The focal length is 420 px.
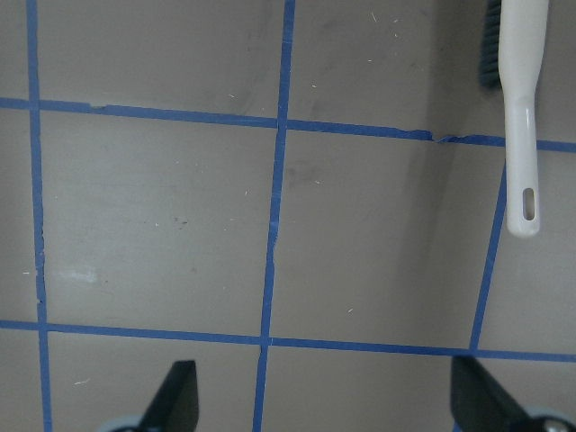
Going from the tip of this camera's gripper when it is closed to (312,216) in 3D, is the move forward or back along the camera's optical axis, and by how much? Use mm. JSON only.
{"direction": "forward", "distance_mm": 279}

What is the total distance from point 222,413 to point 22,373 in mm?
232

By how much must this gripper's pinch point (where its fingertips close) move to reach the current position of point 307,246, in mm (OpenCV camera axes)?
(7, -27, 286)

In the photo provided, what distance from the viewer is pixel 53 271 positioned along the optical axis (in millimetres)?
447

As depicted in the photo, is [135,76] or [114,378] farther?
[114,378]

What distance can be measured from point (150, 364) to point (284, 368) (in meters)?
0.15

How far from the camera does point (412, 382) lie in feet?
1.59

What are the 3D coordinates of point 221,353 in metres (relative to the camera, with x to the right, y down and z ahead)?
(-0.076, 0.153, 0.472)

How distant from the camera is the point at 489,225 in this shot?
1.464 ft

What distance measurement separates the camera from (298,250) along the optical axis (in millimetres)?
447

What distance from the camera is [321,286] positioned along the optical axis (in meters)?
0.46

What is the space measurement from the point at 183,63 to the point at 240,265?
0.21 metres

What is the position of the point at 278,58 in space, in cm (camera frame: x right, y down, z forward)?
(-1.0, -15.5, 40.5)

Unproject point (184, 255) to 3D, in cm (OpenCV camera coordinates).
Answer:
(-11.1, 4.0, 44.6)

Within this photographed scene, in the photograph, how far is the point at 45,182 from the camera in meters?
0.43

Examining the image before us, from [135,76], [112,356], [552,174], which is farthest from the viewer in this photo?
[112,356]

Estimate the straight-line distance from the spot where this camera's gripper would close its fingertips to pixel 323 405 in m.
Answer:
0.37

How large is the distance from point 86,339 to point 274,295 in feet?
0.71

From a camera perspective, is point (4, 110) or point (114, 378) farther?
point (114, 378)

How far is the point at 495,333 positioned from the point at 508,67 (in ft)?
0.95

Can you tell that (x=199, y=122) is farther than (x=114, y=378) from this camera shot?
No

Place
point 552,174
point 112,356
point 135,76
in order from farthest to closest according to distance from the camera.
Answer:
point 112,356
point 552,174
point 135,76

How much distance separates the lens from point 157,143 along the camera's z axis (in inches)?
16.53

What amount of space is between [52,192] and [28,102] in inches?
3.56

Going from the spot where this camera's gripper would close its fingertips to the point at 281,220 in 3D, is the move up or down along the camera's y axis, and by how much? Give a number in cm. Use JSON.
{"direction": "up", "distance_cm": 5.5}

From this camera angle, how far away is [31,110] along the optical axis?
410mm

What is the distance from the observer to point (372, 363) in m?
0.48
